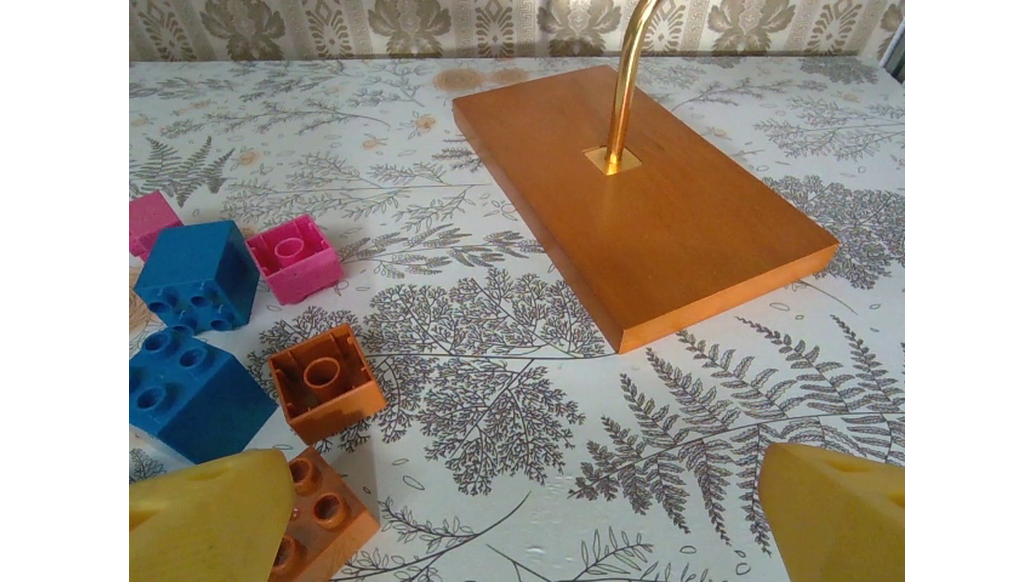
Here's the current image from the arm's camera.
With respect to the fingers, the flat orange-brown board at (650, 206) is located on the right.
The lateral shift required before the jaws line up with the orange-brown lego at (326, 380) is 7.5 centimeters left.
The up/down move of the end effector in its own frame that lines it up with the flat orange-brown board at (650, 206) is 0.8 centimeters up.
